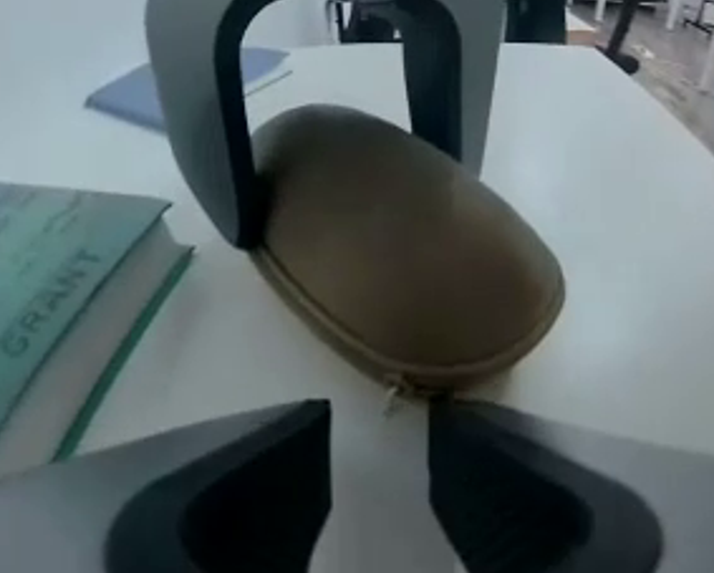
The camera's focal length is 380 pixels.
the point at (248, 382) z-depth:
6 inches
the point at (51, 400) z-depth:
5 inches
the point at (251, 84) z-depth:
13 inches
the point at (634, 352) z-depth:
5 inches
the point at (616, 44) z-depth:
41 inches
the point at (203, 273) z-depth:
7 inches
